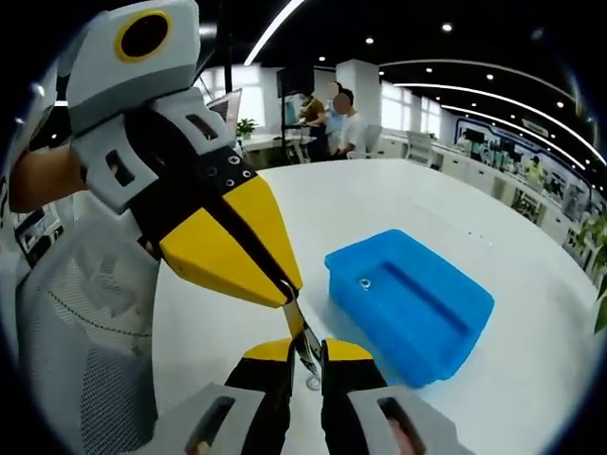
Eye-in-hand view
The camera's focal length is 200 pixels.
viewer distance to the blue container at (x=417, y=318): 19.5 cm
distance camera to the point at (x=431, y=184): 63.5 cm
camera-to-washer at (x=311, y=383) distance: 14.7 cm
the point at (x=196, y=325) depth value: 19.2 cm
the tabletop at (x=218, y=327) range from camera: 19.4 cm
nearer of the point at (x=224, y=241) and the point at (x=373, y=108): The point at (x=224, y=241)
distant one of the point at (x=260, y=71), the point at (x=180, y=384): The point at (x=260, y=71)
